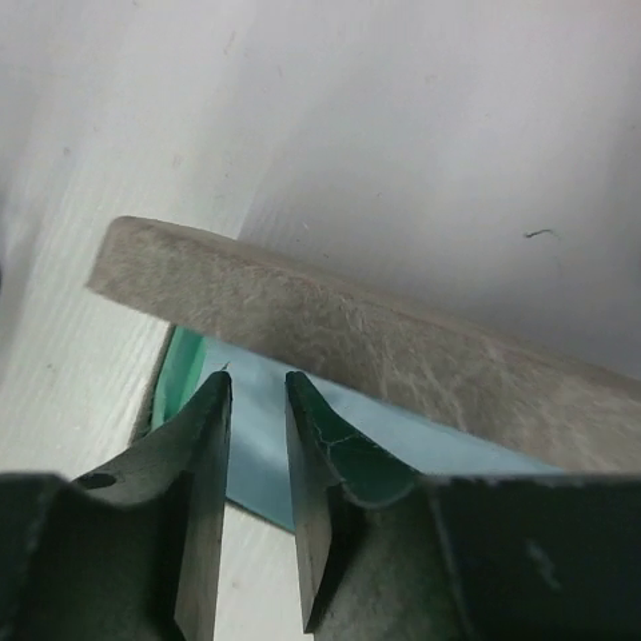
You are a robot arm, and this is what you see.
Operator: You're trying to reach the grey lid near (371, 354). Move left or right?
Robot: From what I can see, right.
